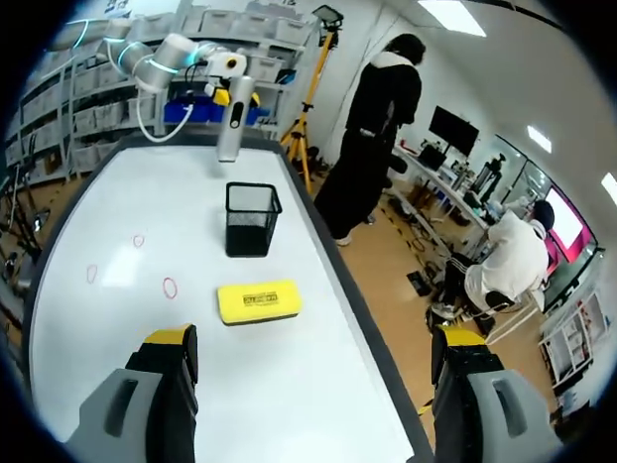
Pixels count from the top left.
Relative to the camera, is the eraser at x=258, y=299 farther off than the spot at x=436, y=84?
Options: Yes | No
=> No
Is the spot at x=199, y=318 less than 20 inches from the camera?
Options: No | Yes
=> Yes
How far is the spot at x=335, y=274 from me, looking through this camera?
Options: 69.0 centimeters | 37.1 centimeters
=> 37.1 centimeters
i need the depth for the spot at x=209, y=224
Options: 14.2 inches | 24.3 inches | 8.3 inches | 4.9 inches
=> 14.2 inches
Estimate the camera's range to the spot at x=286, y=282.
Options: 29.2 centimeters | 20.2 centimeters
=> 29.2 centimeters
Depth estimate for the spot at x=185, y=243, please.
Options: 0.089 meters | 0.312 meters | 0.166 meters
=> 0.312 meters
